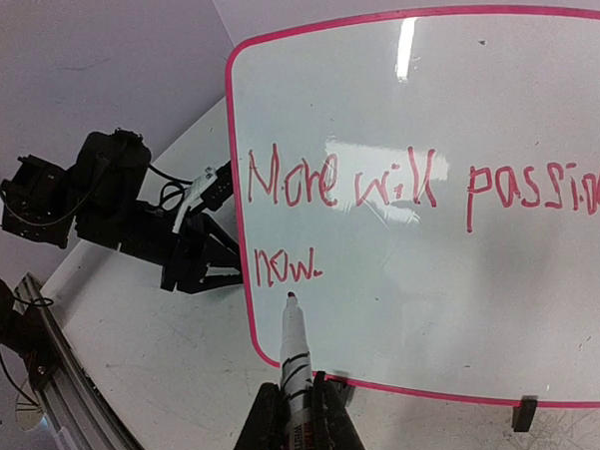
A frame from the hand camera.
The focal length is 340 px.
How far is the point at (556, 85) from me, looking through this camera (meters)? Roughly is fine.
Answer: 0.15 m
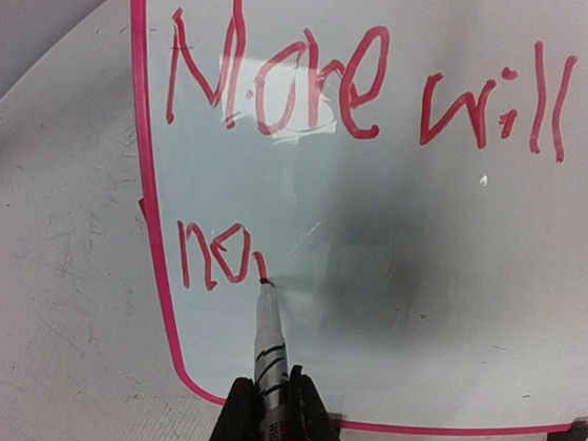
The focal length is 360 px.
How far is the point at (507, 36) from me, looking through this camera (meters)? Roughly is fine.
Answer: 0.09 m
